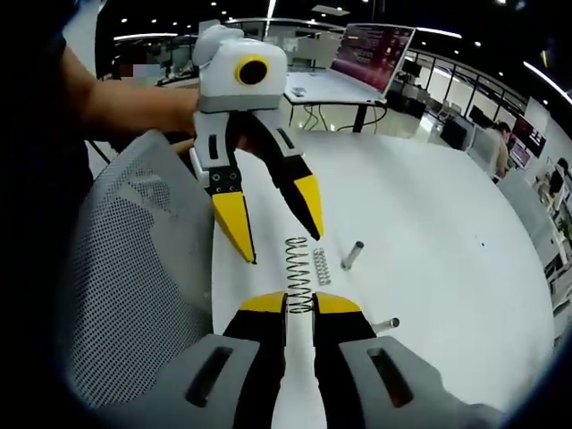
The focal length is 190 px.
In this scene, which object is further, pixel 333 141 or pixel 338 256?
pixel 333 141

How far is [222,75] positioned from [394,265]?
0.32 metres

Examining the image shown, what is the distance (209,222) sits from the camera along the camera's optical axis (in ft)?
0.98

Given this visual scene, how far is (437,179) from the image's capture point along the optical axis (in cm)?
44.8

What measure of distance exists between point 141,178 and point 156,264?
0.356 feet

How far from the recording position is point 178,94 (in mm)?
175

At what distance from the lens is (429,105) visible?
3713 millimetres

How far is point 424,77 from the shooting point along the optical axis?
11.055 ft

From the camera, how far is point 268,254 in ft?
0.86

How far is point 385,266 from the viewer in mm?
257

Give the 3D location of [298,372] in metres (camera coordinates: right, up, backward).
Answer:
(0.007, -0.182, -0.157)

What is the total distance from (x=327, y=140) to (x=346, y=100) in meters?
0.15

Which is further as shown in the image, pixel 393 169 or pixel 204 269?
pixel 393 169

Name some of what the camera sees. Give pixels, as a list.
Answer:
- spring (298, 264)

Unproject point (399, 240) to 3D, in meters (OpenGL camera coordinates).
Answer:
(0.184, -0.051, -0.291)

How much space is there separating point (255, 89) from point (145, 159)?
16.9 centimetres

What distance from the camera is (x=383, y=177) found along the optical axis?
414 millimetres
